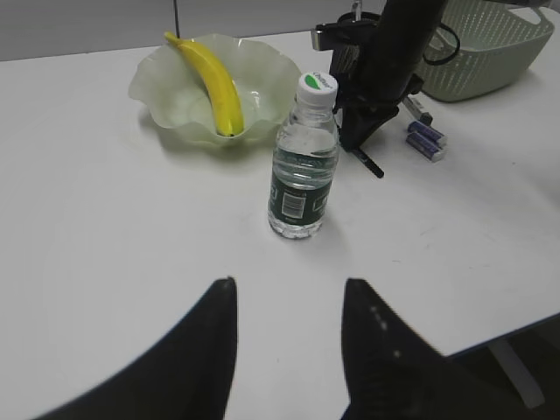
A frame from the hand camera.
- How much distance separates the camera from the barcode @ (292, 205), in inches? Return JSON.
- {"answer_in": 15.7}
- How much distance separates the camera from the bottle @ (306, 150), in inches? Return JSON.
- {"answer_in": 14.1}
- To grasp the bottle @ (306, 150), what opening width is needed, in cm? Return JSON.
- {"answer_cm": 5.6}
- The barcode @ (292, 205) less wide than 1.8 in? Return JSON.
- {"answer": true}
